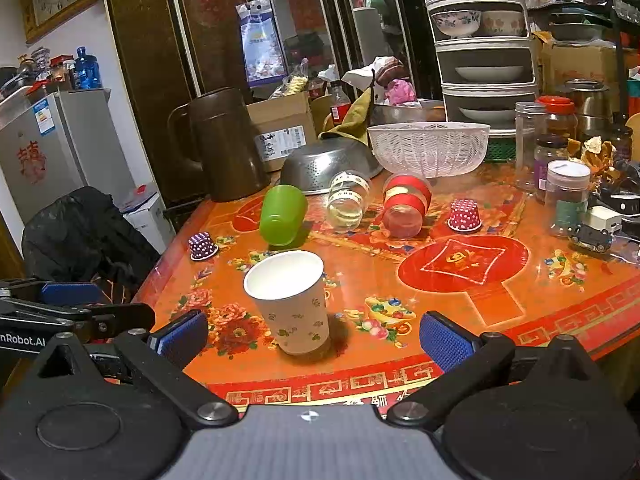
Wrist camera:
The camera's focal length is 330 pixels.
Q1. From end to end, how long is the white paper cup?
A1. ~9.5cm

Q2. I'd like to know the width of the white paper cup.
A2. ~5.9cm

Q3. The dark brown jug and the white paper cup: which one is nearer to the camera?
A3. the white paper cup

